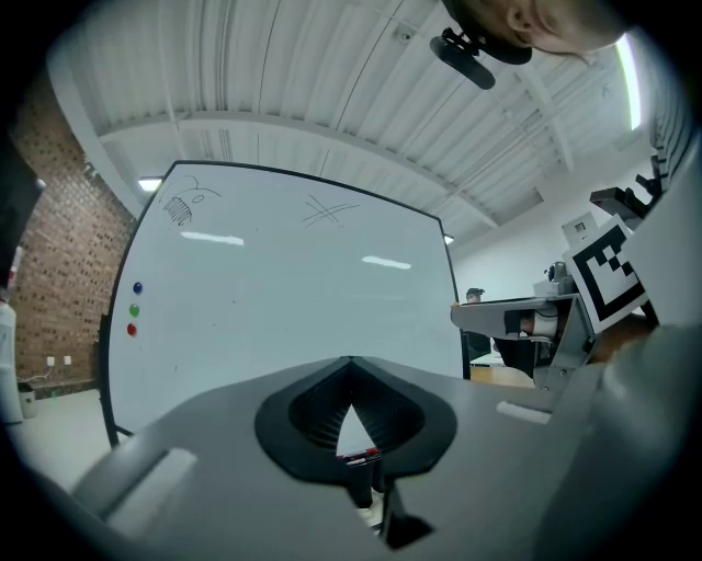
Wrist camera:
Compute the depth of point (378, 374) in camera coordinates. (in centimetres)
Roughly 8.3 cm from the viewpoint.
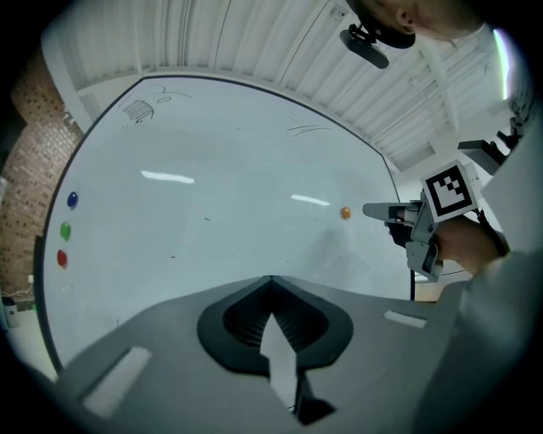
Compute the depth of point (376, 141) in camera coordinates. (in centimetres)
Roughly 188.6 cm from the viewpoint.
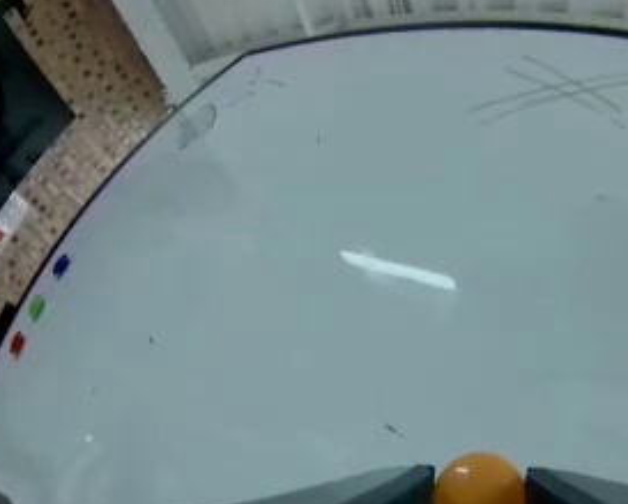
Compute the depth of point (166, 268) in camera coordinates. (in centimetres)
Roughly 30.9 cm from the viewpoint.
